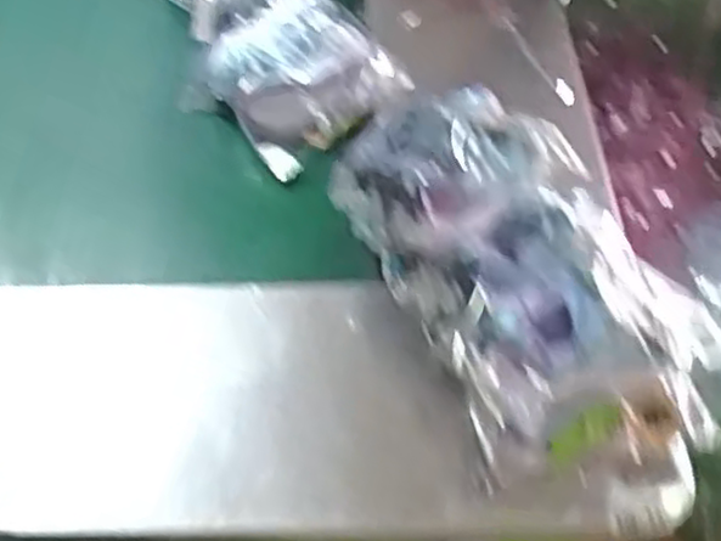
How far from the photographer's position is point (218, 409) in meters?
0.775

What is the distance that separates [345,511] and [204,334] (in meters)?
0.212

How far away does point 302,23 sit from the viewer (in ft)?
3.400

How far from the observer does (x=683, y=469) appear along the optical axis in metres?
0.755

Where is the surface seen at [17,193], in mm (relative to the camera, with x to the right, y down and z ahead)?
(-419, -94, 1062)

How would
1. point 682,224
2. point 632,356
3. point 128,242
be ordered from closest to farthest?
point 632,356
point 128,242
point 682,224

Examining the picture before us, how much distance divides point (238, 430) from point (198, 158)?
0.396m

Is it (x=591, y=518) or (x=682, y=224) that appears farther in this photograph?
(x=682, y=224)

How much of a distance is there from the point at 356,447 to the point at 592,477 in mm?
199

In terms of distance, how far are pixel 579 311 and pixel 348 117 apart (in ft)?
1.369

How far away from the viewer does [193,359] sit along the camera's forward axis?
803mm

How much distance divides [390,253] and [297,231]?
0.188m

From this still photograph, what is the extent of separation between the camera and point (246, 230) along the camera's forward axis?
39.83 inches

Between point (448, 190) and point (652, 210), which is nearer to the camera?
point (448, 190)

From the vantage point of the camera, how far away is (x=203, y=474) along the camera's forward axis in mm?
736

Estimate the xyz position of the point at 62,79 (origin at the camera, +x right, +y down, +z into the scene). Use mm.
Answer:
(-379, -243, 1106)

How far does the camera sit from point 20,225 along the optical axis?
104.6 centimetres

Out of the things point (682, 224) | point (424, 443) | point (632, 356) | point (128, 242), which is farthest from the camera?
point (682, 224)

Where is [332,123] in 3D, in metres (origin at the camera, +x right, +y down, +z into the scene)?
(-0.032, -0.165, 0.986)

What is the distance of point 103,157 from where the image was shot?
1.067 meters

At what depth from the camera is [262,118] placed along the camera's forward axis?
100.9 centimetres

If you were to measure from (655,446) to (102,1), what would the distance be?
91.6cm

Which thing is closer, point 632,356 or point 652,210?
point 632,356
